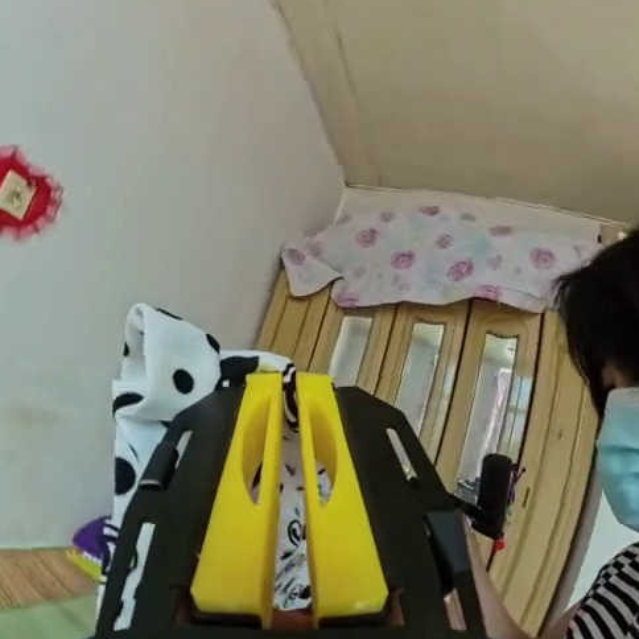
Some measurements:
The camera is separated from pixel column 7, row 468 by 31.2 in.
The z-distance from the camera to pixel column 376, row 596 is 2.2 in.
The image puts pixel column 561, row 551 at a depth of 44.7 in.
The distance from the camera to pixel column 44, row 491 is 35.6 in.
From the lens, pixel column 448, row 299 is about 65.6 in away.
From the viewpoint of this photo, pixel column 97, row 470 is 43.8 in away.
